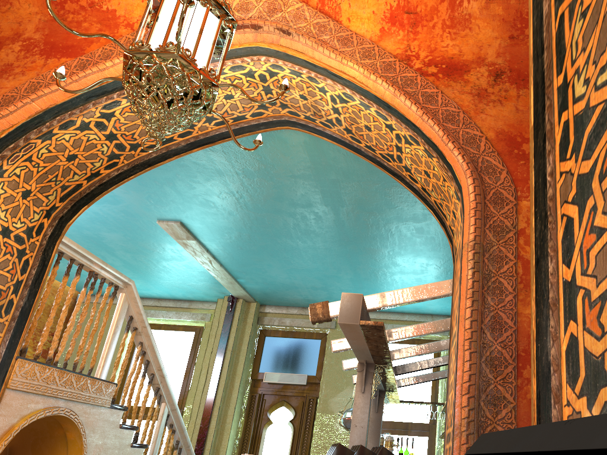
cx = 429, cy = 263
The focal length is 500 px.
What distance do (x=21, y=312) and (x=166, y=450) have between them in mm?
3581

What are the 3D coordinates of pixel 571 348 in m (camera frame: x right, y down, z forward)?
(0.22, 0.13, 0.76)

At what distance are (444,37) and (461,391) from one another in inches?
108

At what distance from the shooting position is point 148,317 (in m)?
11.1

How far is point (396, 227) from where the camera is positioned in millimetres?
7193

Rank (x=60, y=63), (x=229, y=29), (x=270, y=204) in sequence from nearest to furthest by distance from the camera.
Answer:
(x=229, y=29) → (x=60, y=63) → (x=270, y=204)

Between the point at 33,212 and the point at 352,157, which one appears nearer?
the point at 33,212

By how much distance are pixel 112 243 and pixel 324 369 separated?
468 cm

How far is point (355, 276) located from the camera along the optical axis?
919 centimetres

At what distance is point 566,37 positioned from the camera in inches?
36.8

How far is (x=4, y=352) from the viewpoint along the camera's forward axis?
160 inches

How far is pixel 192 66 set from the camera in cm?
258

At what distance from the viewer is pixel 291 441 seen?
10.4 metres

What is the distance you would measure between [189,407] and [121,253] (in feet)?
11.8

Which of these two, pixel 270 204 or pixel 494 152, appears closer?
pixel 494 152

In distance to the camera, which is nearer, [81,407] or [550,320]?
[550,320]

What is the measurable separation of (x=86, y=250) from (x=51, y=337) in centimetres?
731

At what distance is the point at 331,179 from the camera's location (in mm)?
6064

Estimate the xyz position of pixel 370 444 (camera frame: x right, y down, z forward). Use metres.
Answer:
(-0.74, 2.62, 7.31)

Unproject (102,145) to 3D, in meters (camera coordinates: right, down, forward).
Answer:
(-2.79, -1.02, 4.35)

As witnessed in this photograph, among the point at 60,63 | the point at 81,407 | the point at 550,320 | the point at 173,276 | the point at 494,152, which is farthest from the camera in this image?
the point at 173,276

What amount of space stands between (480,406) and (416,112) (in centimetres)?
212

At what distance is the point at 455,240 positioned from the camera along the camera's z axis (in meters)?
4.24
